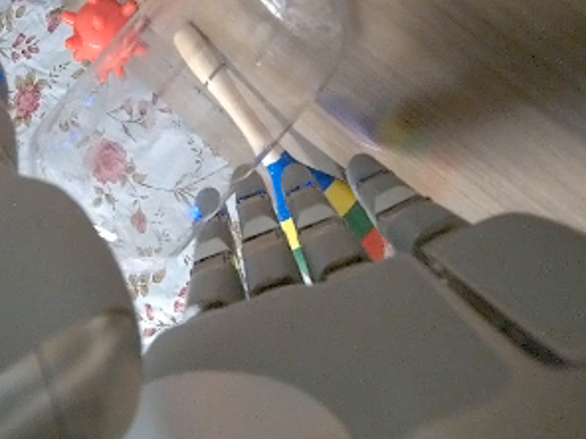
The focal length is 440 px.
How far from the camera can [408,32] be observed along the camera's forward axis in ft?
0.454

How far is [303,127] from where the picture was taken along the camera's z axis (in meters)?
0.277

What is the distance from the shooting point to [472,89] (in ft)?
0.463

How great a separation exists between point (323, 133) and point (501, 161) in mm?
112

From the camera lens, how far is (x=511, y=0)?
108 millimetres

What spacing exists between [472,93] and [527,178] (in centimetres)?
3.5

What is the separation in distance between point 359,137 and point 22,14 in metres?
0.782

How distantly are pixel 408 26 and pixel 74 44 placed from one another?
11.16 inches

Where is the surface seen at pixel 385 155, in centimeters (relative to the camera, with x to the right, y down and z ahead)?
(4.0, -2.8, 22.2)

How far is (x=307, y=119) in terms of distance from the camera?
0.260m

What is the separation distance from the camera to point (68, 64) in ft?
2.312

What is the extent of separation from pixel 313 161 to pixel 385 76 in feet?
0.473

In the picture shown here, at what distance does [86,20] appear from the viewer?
12.29 inches

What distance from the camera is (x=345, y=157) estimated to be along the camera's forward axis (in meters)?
0.264

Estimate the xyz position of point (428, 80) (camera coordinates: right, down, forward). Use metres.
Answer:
(0.040, -0.041, 0.152)

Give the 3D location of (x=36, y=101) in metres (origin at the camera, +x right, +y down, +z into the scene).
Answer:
(-0.457, -0.194, 0.698)

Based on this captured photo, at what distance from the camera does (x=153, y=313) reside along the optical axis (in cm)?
66.5
